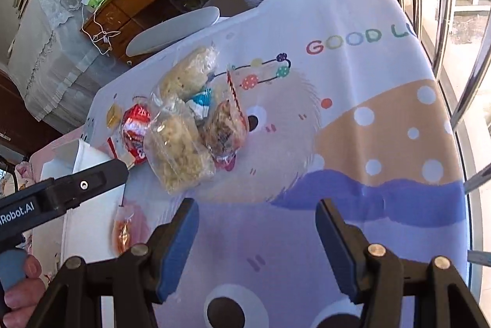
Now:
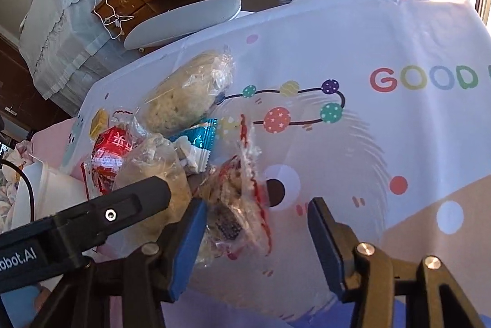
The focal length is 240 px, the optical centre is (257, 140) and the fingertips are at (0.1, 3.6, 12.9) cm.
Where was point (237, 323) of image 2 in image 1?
[236, 216]
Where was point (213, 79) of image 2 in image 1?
[206, 62]
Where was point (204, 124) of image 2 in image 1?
[203, 92]
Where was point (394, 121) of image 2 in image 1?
[321, 69]
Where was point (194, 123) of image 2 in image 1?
[195, 93]
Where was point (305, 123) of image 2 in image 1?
[267, 80]
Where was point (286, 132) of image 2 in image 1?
[255, 87]
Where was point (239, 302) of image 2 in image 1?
[235, 199]
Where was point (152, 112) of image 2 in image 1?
[164, 90]
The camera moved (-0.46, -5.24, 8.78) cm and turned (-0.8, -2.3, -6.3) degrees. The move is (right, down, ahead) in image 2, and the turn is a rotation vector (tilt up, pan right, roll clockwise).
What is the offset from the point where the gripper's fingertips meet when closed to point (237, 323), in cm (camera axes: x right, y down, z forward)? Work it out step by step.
Match in image 1: (236, 216)
Lens distortion: too large to triangulate
Estimated depth ≈ 11.8 cm
Right of the camera ≈ -1.2 cm
Down from the camera ≈ 11.5 cm
From the fingertips = (right, down, depth) − fingertips = (-1.2, 11.5, 11.8) − (0.1, 3.6, 12.9) = (-1.3, 7.9, -1.1) cm
Between the fingers? no
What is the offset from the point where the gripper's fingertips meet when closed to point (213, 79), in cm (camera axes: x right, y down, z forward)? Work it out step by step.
Match in image 1: (206, 62)
Lens distortion: too large to triangulate
Estimated depth ≈ 17.1 cm
Right of the camera ≈ -3.2 cm
Down from the camera ≈ -4.5 cm
From the fingertips = (right, down, depth) − fingertips = (-3.2, -4.5, 17.1) − (0.1, 3.6, 12.9) = (-3.3, -8.1, 4.2) cm
Between the fingers? no
